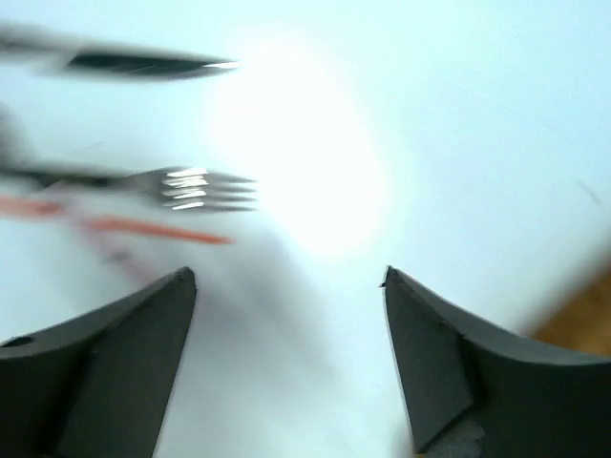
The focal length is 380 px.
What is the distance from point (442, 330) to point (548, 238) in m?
0.269

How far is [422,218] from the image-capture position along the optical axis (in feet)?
0.913

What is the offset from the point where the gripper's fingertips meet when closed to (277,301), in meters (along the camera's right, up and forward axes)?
(-0.014, -0.031, 0.117)

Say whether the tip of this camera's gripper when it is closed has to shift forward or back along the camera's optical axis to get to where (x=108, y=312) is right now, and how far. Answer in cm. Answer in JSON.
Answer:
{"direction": "back", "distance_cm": 5.3}

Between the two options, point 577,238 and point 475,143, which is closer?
point 475,143

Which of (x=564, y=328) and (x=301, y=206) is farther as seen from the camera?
(x=564, y=328)

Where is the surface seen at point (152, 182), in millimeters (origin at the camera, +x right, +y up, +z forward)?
(-100, 34, 243)

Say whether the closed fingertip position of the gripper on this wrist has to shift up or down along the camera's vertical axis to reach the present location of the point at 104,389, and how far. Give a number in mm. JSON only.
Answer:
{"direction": "down", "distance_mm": 17}

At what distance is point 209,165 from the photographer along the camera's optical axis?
0.248m

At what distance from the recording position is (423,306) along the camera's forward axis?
0.338 feet

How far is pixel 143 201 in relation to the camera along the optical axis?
0.243m

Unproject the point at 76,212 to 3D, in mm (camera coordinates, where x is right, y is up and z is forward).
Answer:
(-147, 14, 237)

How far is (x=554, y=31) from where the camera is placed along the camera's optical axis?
11.05 inches

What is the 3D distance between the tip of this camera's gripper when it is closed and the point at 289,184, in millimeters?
121

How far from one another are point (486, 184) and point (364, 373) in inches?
6.77

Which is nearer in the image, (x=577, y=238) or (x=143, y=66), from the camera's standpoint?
(x=143, y=66)

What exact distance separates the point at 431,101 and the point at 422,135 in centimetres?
2.5

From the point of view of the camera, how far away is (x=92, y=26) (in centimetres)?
22.7

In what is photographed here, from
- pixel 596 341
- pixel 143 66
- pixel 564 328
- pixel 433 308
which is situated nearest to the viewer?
pixel 433 308

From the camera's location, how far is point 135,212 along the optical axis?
0.243 m

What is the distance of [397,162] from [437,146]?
0.110ft

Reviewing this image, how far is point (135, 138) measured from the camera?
9.39 inches

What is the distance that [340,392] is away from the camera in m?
0.283

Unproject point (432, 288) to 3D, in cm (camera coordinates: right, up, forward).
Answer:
(9.8, -4.1, 28.7)

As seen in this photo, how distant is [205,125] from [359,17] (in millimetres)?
129

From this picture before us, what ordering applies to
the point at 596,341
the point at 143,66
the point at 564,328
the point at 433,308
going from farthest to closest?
1. the point at 564,328
2. the point at 596,341
3. the point at 143,66
4. the point at 433,308

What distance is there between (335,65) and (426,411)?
22.6 cm
